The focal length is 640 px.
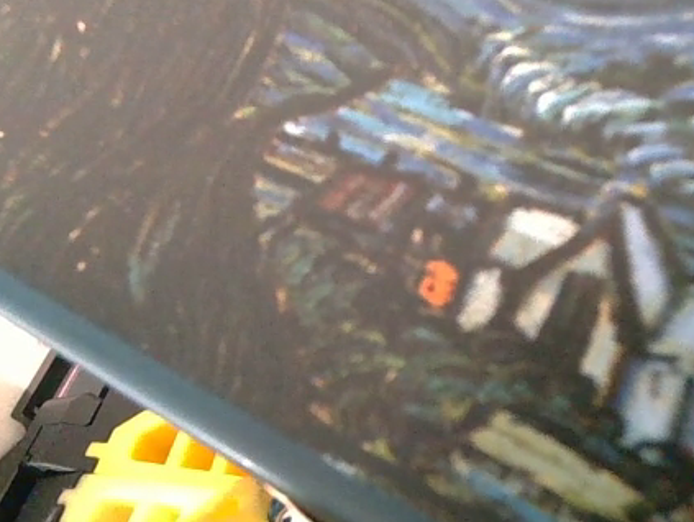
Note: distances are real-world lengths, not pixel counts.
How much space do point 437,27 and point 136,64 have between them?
3.6cm

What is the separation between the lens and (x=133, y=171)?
0.07 meters

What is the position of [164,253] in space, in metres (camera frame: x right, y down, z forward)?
(-0.019, -0.001, 0.070)

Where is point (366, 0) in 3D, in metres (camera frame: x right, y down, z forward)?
(0.002, -0.028, 0.071)

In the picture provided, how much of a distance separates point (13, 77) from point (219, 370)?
0.165 feet

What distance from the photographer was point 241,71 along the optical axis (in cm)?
7.3

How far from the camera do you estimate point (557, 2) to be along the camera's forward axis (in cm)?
6.3

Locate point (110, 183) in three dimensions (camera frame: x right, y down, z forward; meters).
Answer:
(-0.027, -0.009, 0.075)

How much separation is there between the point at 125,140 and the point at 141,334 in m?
0.02

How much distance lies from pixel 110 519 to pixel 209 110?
0.308 feet

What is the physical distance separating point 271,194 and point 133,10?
3.3 cm

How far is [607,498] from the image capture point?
48mm

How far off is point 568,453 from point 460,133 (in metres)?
0.03

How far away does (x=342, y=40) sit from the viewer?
0.07m

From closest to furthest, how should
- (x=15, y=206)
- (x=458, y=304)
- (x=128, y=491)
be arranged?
(x=458, y=304) → (x=15, y=206) → (x=128, y=491)

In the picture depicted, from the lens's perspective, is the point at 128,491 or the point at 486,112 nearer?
the point at 486,112

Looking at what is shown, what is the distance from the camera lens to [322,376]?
60mm

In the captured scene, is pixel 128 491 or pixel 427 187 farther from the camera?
pixel 128 491

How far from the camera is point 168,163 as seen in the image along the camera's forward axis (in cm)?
7.3

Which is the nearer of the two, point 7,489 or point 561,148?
point 561,148

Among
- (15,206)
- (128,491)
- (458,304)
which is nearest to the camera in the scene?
(458,304)

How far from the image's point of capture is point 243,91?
7.3cm

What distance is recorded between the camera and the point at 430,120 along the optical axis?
64 millimetres
